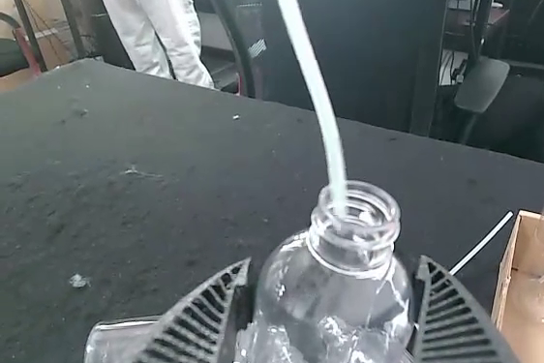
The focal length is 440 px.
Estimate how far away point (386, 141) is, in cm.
48.0
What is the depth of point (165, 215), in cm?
39.3
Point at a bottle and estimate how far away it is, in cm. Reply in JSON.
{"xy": [334, 313], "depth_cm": 11.6}
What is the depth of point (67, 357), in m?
0.28
